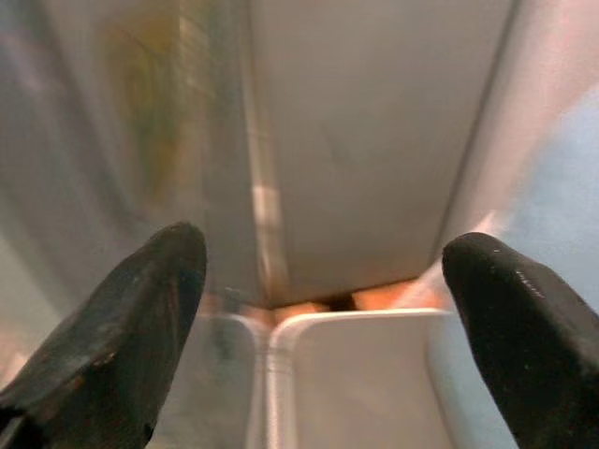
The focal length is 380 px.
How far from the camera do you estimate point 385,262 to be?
0.85 meters

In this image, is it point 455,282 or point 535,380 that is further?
point 455,282

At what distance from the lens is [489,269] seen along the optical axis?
8.1cm

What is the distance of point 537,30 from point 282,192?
0.46 m

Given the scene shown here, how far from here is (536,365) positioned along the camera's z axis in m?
0.07

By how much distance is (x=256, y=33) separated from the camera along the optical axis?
47.7cm

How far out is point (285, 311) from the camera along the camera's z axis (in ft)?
2.83

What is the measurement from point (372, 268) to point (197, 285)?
2.574 ft

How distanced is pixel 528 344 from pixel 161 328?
68mm

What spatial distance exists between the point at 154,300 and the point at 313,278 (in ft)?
2.53

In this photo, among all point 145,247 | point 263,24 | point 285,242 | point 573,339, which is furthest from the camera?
point 285,242

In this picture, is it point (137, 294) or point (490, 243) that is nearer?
point (137, 294)

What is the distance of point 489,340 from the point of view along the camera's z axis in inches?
3.19

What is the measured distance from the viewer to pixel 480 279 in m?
0.09

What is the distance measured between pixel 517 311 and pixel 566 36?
0.63 m

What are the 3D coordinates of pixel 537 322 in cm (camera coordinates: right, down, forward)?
(4.1, 1.8, 6.6)

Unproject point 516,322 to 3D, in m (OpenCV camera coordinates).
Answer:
(0.041, 0.019, 0.072)

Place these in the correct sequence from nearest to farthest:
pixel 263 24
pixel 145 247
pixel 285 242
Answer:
pixel 145 247 < pixel 263 24 < pixel 285 242

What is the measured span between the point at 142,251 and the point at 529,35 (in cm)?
69.0

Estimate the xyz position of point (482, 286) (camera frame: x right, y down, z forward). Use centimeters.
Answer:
(4.0, 1.5, 8.4)

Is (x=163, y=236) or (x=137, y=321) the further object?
(x=163, y=236)

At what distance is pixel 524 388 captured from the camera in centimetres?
7.0

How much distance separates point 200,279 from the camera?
0.10 meters
